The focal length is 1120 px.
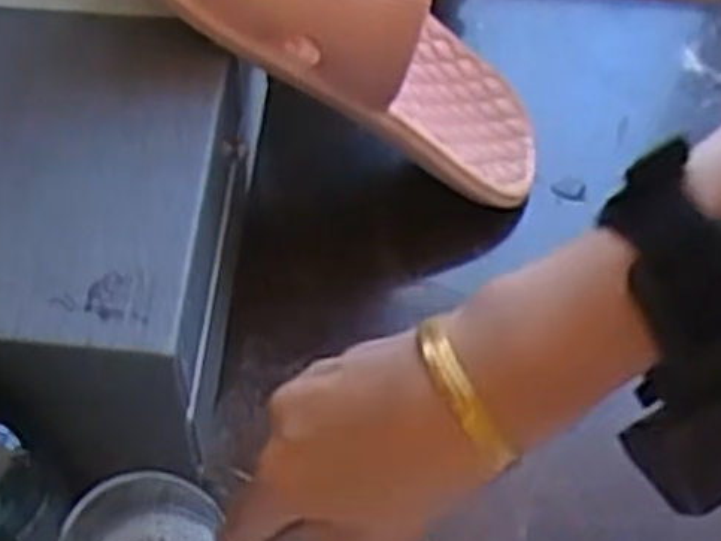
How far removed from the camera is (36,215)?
43.7cm

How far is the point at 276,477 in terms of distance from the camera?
35.1 centimetres

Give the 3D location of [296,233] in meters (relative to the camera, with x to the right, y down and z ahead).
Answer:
(-0.036, -0.020, 0.607)

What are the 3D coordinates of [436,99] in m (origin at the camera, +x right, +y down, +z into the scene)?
(0.039, -0.089, 0.587)

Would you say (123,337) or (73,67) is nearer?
(123,337)

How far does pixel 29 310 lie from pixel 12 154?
0.252 feet

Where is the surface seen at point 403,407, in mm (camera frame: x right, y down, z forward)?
(12, 40, 334)

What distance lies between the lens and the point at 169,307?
1.363 feet

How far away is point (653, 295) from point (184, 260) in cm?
18.9

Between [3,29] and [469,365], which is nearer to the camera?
[469,365]

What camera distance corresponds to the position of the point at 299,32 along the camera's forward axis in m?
0.481

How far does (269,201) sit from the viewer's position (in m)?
0.626

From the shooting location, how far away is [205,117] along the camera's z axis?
0.471 metres

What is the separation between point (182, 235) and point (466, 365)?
0.156 metres

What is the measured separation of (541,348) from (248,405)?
0.246 m

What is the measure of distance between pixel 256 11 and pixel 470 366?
214mm

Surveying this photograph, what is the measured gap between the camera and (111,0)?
1.637 ft

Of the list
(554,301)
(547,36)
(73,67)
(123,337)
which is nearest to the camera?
(554,301)

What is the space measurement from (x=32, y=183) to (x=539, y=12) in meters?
0.364

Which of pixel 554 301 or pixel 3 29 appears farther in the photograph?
pixel 3 29

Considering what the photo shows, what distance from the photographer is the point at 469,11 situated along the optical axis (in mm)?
686

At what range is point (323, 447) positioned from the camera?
0.343 metres

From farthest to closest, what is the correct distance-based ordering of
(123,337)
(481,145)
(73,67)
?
(481,145), (73,67), (123,337)
